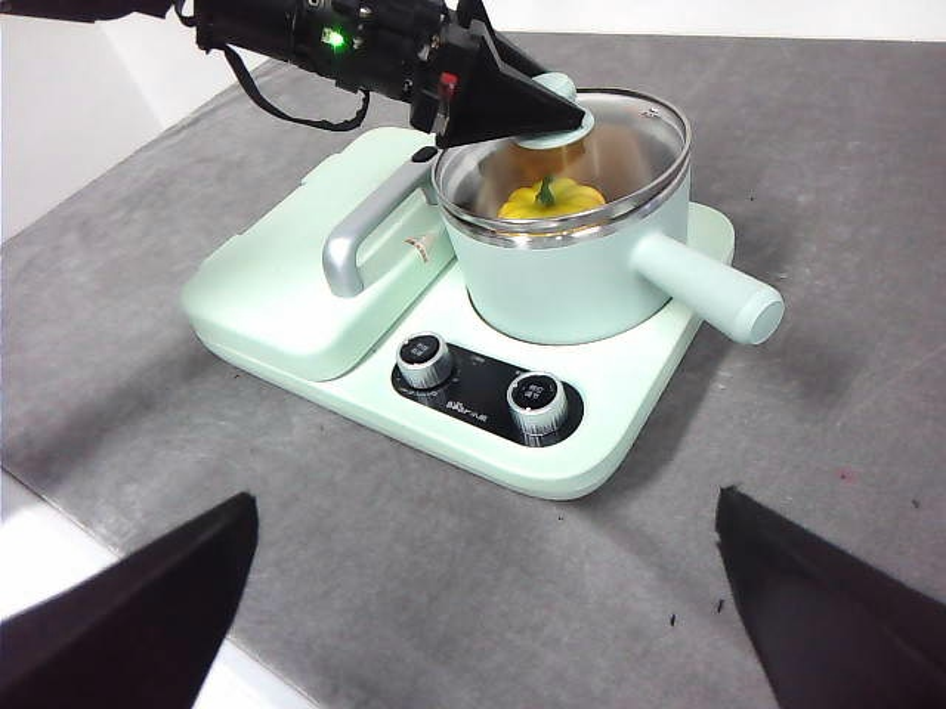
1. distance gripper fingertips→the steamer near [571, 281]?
27.3cm
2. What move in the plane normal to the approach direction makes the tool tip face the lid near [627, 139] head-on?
9.1cm right, 4.5cm up
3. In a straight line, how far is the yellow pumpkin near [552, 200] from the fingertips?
34.9cm
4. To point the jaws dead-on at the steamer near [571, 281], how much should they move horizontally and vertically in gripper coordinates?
4.9cm right, 2.8cm down
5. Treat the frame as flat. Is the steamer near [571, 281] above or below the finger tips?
above
